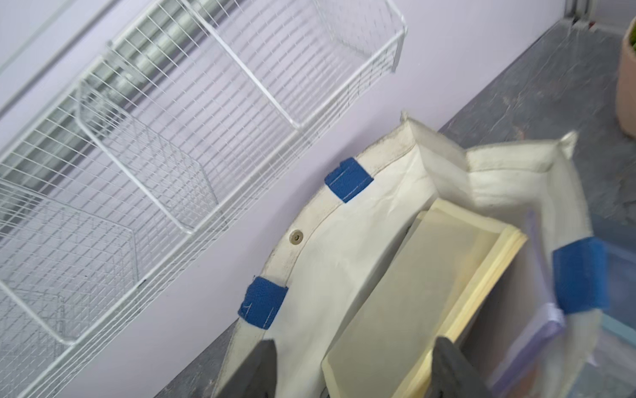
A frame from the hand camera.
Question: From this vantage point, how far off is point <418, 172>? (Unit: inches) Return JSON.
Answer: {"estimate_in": 11.6}

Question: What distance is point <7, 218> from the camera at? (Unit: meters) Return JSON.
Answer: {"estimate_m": 0.306}

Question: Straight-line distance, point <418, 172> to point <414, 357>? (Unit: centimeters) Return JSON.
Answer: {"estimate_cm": 16.4}

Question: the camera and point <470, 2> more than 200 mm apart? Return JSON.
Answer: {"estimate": true}

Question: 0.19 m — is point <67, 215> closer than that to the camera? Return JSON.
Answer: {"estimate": false}

